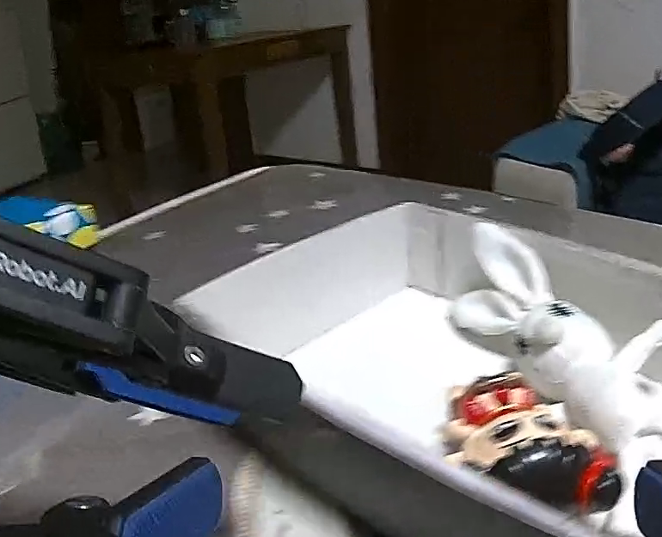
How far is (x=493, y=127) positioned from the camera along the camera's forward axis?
8.179ft

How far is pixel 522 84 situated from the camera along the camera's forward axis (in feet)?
7.642

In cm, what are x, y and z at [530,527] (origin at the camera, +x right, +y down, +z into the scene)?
(6.3, 8.4, 18.7)

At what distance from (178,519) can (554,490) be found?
0.565 ft

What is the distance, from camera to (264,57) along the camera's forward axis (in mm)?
2284

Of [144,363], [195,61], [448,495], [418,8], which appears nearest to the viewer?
[144,363]

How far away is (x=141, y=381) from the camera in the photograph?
17.0 cm

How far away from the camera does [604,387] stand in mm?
288

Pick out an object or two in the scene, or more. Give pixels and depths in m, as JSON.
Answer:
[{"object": "white open box", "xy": [273, 300], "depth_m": 0.397}, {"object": "white plush rabbit", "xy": [557, 351], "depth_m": 0.313}, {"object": "doll", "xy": [531, 446], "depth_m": 0.233}]

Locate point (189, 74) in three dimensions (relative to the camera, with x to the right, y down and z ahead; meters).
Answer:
(-0.511, -0.682, 2.152)

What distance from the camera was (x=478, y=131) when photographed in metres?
2.557

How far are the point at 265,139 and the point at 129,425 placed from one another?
2.860m

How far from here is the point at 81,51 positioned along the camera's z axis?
13.416ft

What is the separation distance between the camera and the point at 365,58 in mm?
2525

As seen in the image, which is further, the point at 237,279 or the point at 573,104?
the point at 573,104

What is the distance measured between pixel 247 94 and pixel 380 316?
281.3 cm

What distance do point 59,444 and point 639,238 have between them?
1.633 feet

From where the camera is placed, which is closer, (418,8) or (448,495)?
(448,495)
